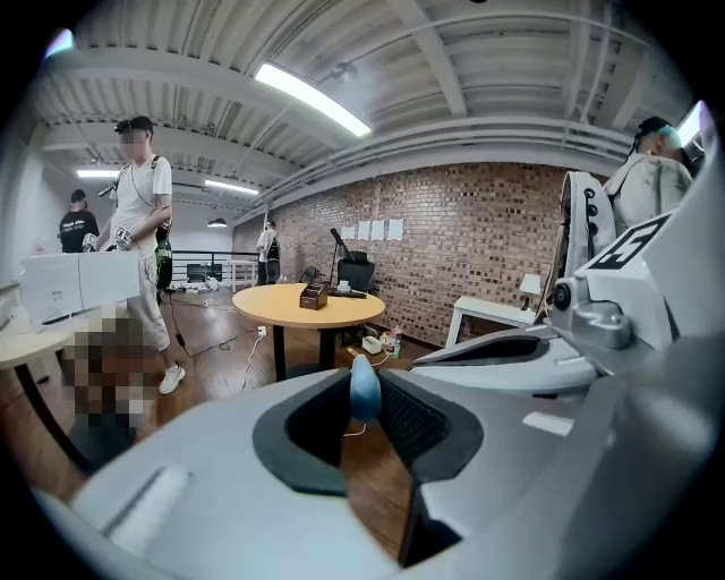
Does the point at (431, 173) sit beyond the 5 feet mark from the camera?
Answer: Yes
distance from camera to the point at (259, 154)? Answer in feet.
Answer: 8.3 feet
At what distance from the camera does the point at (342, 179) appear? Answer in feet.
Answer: 9.5 feet
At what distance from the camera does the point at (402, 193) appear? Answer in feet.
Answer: 7.3 feet
